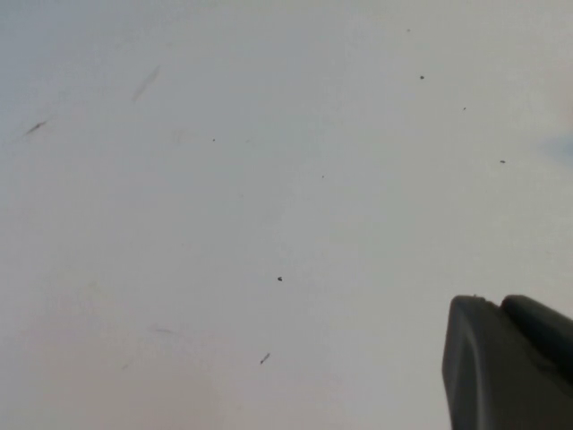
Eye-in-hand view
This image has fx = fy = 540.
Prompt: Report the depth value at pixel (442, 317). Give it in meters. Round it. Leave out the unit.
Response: 0.26

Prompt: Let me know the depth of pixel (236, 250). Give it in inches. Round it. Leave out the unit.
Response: 12

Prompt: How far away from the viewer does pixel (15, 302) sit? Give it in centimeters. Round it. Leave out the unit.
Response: 31

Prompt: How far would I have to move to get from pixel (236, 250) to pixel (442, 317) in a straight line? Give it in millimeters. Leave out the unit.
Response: 117

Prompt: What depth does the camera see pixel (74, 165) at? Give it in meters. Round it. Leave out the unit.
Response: 0.37

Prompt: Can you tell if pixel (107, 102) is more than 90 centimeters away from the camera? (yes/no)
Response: No.

